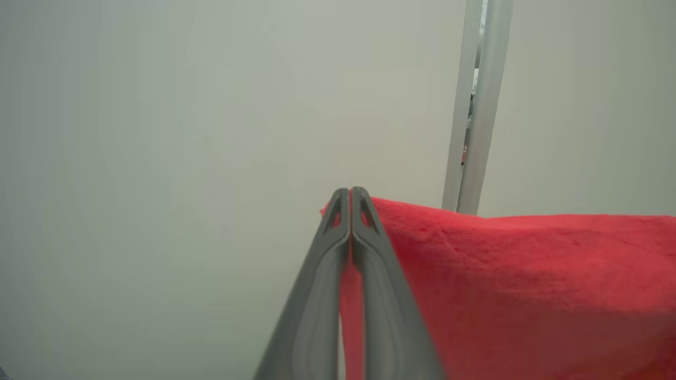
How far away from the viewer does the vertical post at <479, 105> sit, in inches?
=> Around 18 inches.
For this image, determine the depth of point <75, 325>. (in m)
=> 0.50 metres from the camera.
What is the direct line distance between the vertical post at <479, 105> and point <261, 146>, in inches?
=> Roughly 16 inches.
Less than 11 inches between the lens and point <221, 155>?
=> No.
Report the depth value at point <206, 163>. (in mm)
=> Roughly 431 millimetres.
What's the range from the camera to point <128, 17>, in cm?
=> That's 36 centimetres.
